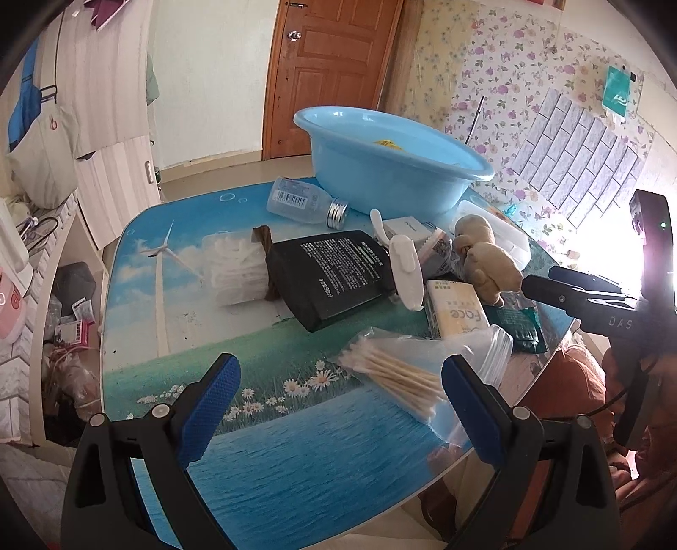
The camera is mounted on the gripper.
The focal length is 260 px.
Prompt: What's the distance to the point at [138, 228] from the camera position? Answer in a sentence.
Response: The distance between the camera and the point at [138, 228] comes out to 22.1 centimeters.

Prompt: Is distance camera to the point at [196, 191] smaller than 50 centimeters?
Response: no

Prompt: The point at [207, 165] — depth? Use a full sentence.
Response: The distance between the lens and the point at [207, 165] is 134.2 centimeters.

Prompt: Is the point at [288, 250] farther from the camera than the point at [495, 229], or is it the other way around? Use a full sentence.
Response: Comparing the point at [288, 250] with the point at [495, 229], the object at greater depth is the point at [495, 229].

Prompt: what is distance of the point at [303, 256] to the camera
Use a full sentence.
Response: The point at [303, 256] lies at roughly 15.5 centimeters from the camera.

